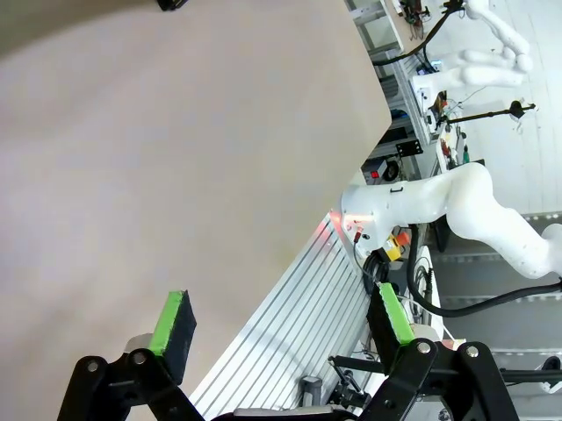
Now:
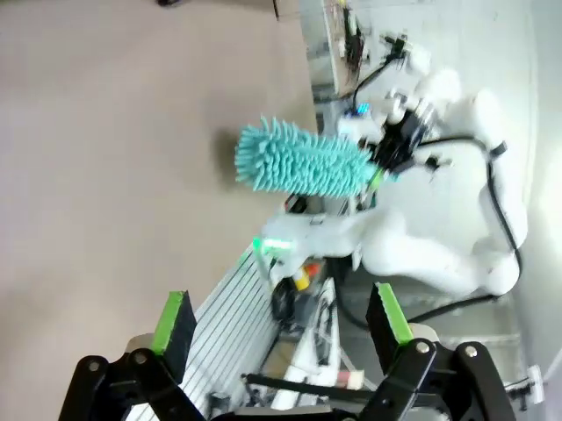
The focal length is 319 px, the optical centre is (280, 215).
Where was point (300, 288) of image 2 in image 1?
[393, 259]
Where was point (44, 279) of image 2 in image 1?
[93, 293]
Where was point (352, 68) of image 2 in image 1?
[414, 23]
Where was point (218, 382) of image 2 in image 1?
[309, 366]
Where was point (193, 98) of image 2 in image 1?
[226, 89]
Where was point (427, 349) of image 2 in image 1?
on the gripper
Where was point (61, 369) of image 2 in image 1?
hidden
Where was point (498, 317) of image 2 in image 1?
out of view
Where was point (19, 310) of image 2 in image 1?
[72, 325]
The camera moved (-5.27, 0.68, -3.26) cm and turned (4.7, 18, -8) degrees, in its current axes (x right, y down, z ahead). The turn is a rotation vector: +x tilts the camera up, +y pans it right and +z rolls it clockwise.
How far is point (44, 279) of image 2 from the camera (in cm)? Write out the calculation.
Same point in image 1: (93, 293)
Lens distortion: too large to triangulate
Depth by eye ≈ 21.5 cm
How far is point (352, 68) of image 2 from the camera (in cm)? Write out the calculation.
Same point in image 1: (414, 23)
Lens distortion: too large to triangulate
Depth by eye ≈ 193.8 cm
